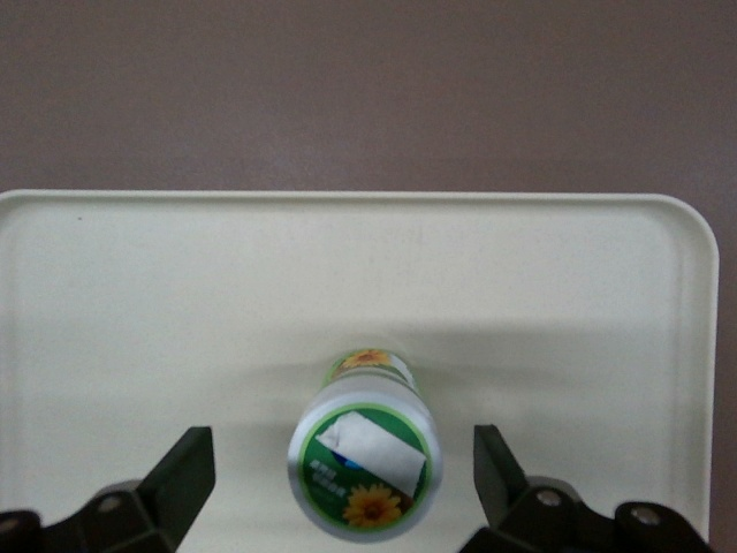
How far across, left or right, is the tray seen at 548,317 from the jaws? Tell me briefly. For the tray seen at 548,317: 10.2 cm right.
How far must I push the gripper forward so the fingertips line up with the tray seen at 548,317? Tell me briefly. 8.5 cm in the pointing direction.
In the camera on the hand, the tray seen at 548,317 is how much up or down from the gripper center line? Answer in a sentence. Nudge it 2.1 cm up.
